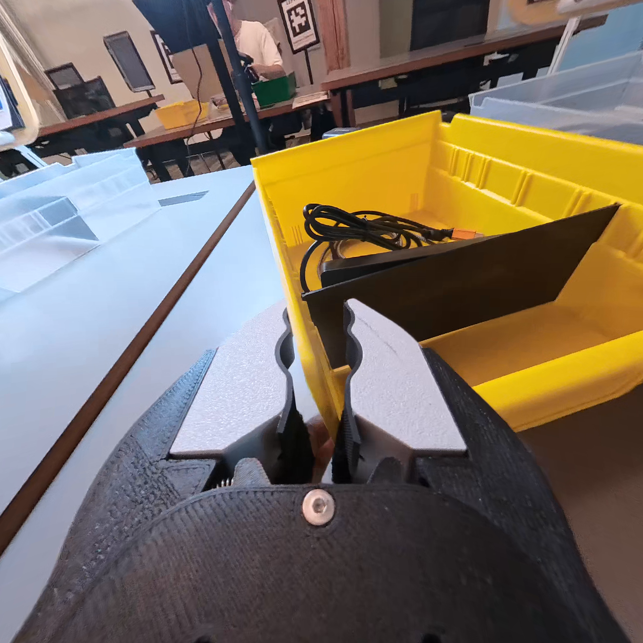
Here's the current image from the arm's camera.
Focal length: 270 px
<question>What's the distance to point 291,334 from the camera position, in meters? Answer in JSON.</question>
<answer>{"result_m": 0.108}</answer>
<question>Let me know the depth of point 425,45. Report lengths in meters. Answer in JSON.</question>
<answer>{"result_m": 1.766}</answer>
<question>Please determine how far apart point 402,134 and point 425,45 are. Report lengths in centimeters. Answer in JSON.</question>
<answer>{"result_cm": 226.1}</answer>
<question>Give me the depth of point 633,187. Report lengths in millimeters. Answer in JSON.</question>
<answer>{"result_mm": 151}</answer>
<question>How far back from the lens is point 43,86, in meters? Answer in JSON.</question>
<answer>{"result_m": 3.663}</answer>
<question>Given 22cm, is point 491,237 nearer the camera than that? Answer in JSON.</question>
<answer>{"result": true}</answer>
